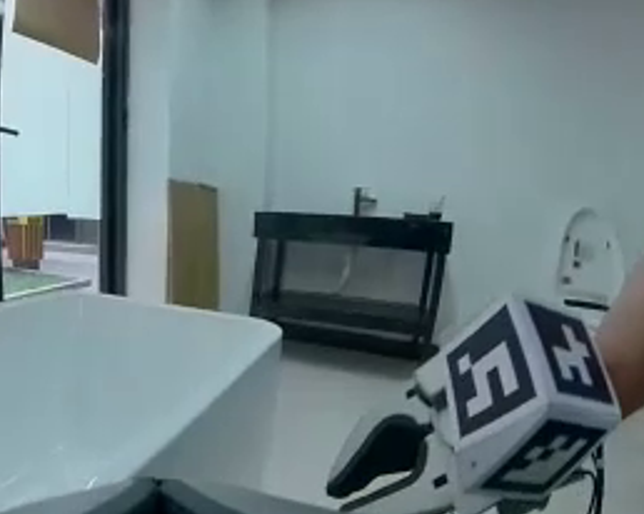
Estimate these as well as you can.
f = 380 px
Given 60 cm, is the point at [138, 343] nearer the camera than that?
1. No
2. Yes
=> 1. No
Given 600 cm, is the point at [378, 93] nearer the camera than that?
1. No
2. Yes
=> 2. Yes
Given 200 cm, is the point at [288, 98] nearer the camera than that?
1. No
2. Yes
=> 1. No
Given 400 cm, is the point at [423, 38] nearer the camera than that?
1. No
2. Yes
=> 2. Yes
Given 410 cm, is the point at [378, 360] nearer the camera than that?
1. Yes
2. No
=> 1. Yes
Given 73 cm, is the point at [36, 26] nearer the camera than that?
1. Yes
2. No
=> 2. No
